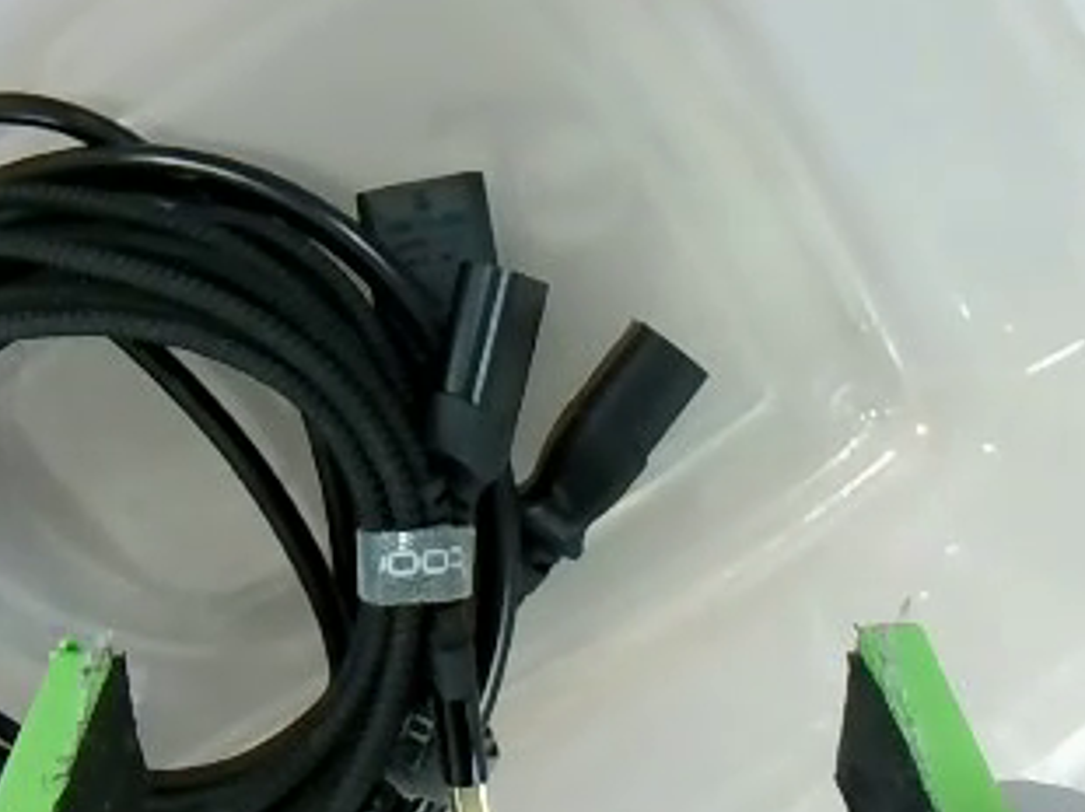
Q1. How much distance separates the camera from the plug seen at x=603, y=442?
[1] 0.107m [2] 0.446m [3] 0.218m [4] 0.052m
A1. 3

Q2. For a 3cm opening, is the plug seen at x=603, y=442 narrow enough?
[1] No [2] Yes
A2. 2

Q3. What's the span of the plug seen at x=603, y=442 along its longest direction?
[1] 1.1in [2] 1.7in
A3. 2

